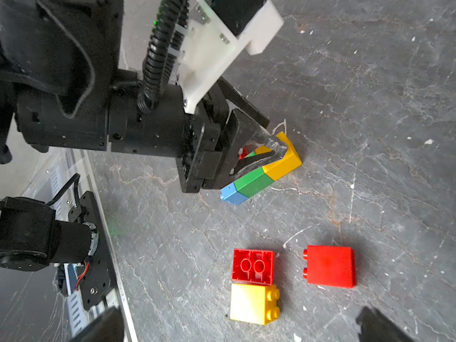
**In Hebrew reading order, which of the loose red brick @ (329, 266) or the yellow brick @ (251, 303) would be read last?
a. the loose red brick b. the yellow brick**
b.

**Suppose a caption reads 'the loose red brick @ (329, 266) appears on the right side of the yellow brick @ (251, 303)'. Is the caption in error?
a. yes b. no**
b.

